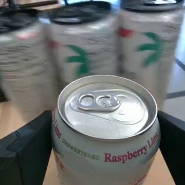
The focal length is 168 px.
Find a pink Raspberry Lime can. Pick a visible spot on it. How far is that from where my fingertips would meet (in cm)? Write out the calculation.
Where the fingertips would meet: at (108, 120), depth ≈ 10.9 cm
Pink Raspberry Lime can: at (106, 129), depth ≈ 7.9 cm
Ahead = object depth - fingertip depth = 7.9 - 10.9 = -3.0 cm
Right of the fingertips ≈ -0.4 cm
Down from the fingertips ≈ -0.1 cm
Straight-line distance = √(ahead² + right² + down²) = √((-3.0)² + (-0.4)² + (-0.1)²) = 3.0 cm
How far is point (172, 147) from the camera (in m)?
0.085
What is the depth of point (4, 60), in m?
0.130
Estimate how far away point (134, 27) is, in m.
0.131
